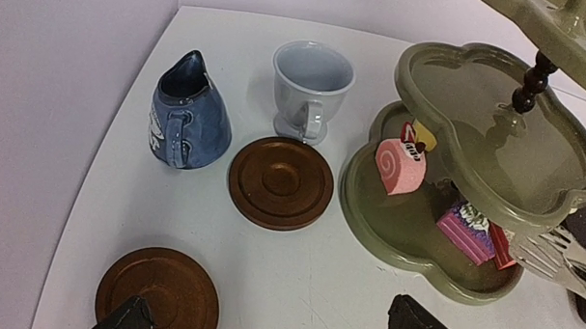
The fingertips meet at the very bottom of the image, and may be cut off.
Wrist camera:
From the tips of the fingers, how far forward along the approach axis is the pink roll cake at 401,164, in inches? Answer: ~8.7 in
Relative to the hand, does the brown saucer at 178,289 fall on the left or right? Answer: Left
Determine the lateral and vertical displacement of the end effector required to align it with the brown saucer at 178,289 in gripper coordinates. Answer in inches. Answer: 3.2 in to the left, then 5.3 in down
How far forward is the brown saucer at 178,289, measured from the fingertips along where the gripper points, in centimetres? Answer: ~11.8 cm
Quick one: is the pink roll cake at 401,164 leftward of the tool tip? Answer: No
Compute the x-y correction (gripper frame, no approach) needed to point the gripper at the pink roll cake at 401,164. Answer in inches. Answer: 5.1 in to the right, then 2.6 in down
